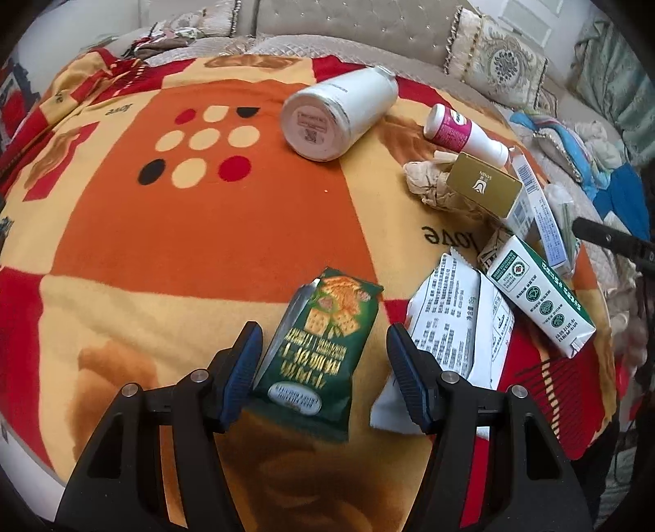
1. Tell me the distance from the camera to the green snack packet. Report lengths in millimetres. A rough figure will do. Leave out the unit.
111
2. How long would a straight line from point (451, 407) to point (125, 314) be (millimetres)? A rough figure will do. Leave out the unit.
167
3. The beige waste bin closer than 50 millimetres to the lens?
Not in frame
